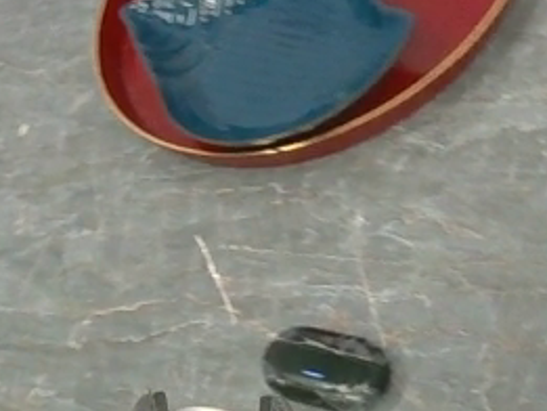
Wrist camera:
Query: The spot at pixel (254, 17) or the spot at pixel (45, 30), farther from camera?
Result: the spot at pixel (45, 30)
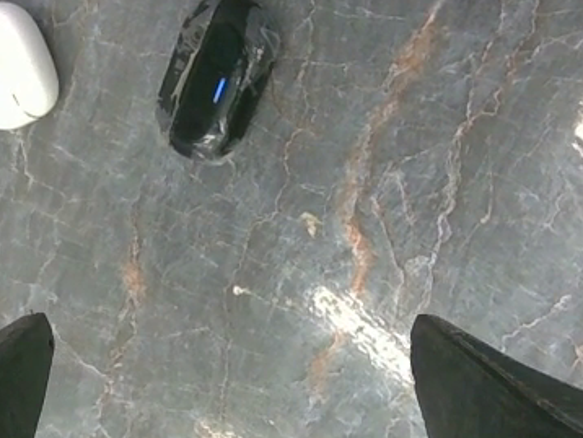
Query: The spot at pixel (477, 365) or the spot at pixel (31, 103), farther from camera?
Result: the spot at pixel (31, 103)
